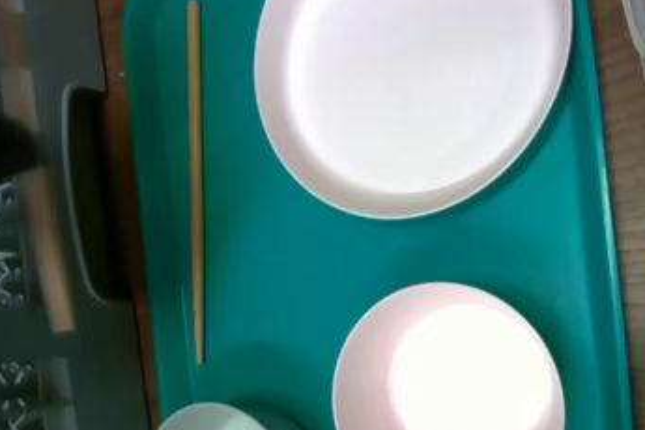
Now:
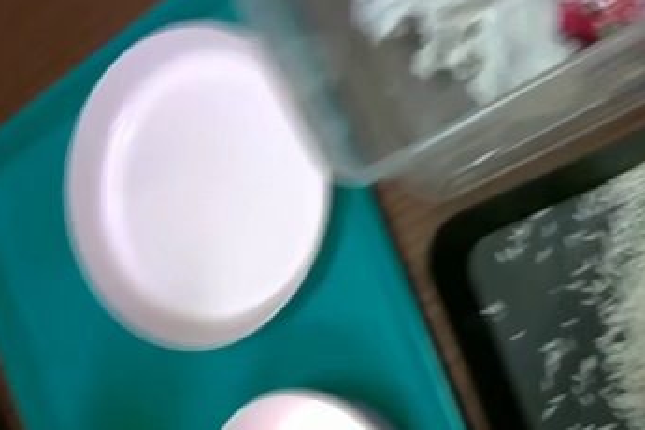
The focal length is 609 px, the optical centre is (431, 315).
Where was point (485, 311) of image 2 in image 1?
out of view
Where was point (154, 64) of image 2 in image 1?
out of view
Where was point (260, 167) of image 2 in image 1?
[483, 43]
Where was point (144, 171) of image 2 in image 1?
[349, 16]
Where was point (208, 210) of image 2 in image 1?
[408, 75]
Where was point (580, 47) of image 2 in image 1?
out of view
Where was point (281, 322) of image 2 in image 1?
[453, 214]
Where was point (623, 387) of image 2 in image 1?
out of view
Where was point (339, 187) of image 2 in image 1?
[565, 87]
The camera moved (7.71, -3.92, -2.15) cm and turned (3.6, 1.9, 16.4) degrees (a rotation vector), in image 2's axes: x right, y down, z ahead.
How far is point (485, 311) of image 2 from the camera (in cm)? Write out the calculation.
Match in image 1: out of view, so can't triangulate
Depth ≈ 32.0 cm
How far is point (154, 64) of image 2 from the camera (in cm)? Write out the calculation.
Match in image 1: out of view, so can't triangulate
Depth ≈ 36.0 cm
